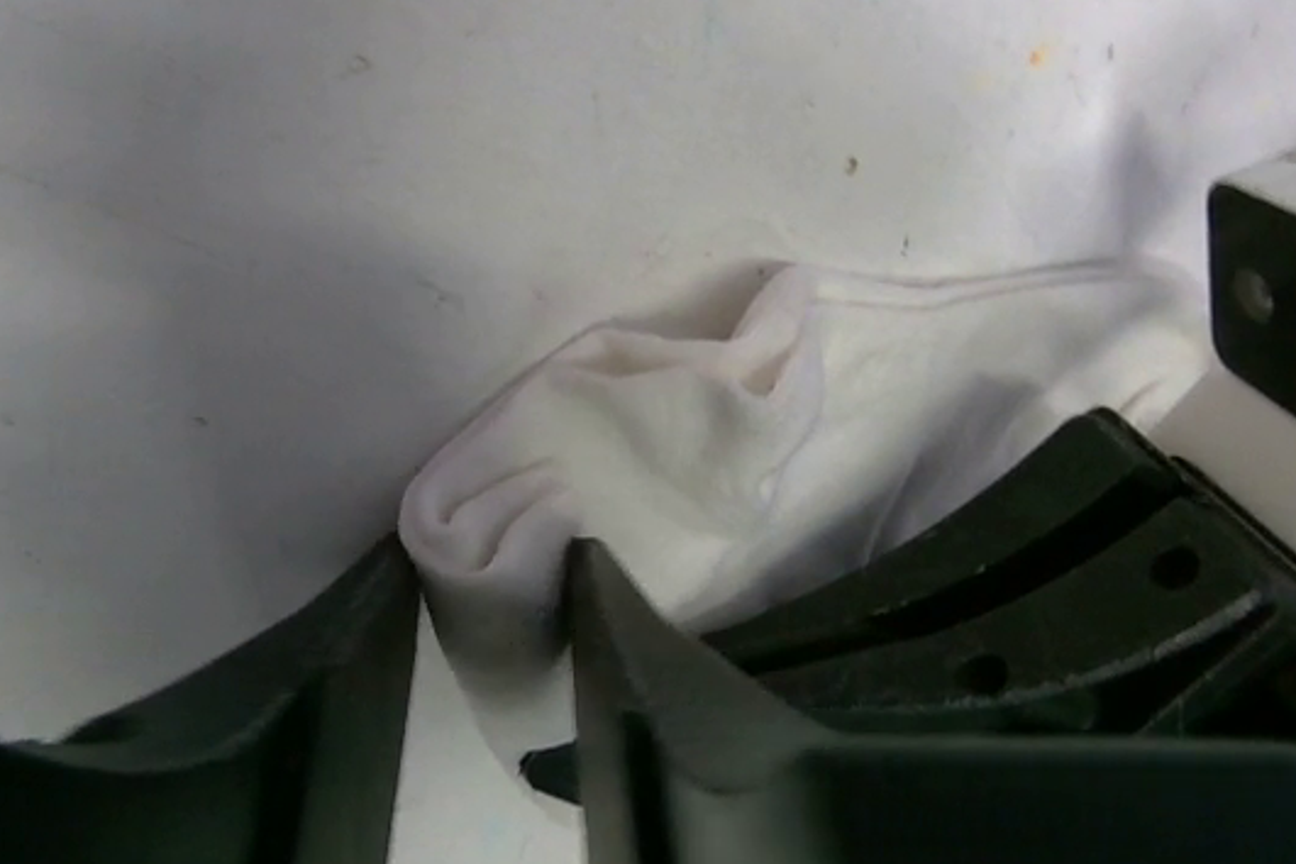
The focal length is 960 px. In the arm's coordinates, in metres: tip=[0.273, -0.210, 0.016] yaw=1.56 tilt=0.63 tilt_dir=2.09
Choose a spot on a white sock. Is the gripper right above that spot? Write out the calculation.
White sock: pixel (801, 425)
Spot straight below the gripper: (490, 556)
Offset right in the picture ≈ 0.056 m
Offset up in the picture ≈ 0.011 m
Picture right, in the arm's axes = (cos(yaw), sin(yaw)) = (cos(1.56), sin(1.56)) = (0.011, 1.000)
Picture up, in the arm's axes = (-sin(yaw), cos(yaw)) = (-1.000, 0.011)
Move = offset right · picture right + offset up · picture up = 0.056 · (0.011, 1.000) + 0.011 · (-1.000, 0.011) = (-0.010, 0.056) m
New position = tip + move = (0.273, -0.210) + (-0.010, 0.056) = (0.263, -0.154) m
Length of the move = √((-0.010)² + 0.056²) = 0.057 m
Lined up (within 0.02 m)? 0.057 ≥ 0.02, so no
